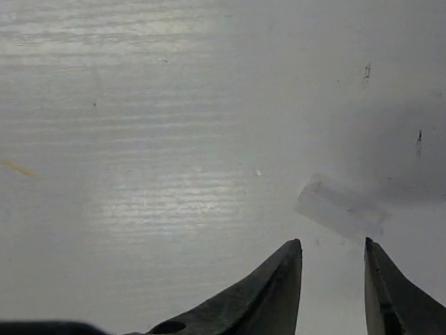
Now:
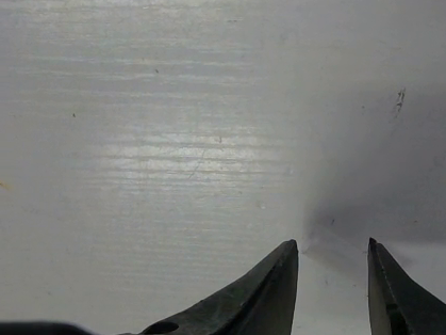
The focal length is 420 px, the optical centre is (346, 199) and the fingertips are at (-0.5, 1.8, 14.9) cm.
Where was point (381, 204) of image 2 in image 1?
[359, 164]
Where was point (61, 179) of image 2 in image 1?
[79, 164]
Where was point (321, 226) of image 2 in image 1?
[310, 188]
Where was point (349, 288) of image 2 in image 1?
[338, 247]
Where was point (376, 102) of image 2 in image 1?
[347, 76]
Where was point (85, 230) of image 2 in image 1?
[100, 211]
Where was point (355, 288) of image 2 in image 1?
[343, 245]
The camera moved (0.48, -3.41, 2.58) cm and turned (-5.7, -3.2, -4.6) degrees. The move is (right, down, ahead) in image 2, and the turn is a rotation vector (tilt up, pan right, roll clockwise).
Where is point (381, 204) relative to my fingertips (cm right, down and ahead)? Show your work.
Match in image 1: (359, 164)
Lens distortion: small
With the camera's turn undone = (359, 164) rotated by (5.7, 3.2, 4.6) degrees = (387, 123)
Shift in y = 123 − 204 = -81 px
Pixels from centre = 123 − 199 = -76 px
Depth = (focal length × move down − pixels from centre × move ahead) ÷ shift = (420 × (-3.41) − (-76) × 2.58) ÷ (-81) = (-1432.2 − (-196.08)) ÷ (-81) = -1236.12 ÷ (-81) = 15.3 cm
Right of the camera = (x − centre x) × depth ÷ focal length = (381 − 346) × 15.3 ÷ 420 = 1.3 cm
Down from the camera = (y − centre y) × depth ÷ focal length = (204 − 199) × 15.3 ÷ 420 = 0.2 cm
From the fingertips = (right, down, depth) − fingertips = (1.3, 0.2, 15.3) − (-0.5, 1.8, 14.9) = (1.8, -1.6, 0.4) cm
If I closed now, would that point be between the fingertips? maybe
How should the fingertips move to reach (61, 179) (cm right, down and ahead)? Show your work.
Match in image 1: (79, 164)
Lens distortion: small
With the camera's turn undone = (79, 164) rotated by (5.7, 3.2, 4.6) degrees = (112, 103)
Shift in y = 103 − 179 = -76 px
Pixels from centre = 103 − 199 = -96 px
Depth = (focal length × move down − pixels from centre × move ahead) ÷ shift = (420 × (-3.41) − (-96) × 2.58) ÷ (-76) = (-1432.2 − (-247.68)) ÷ (-76) = -1184.52 ÷ (-76) = 15.6 cm
Right of the camera ≈ -10.8 cm
Down from the camera ≈ -0.7 cm
From the fingertips = (right, down, depth) − fingertips = (-10.8, -0.7, 15.6) − (-0.5, 1.8, 14.9) = (-10.3, -2.5, 0.7) cm
If I closed now, would that point be between the fingertips? no
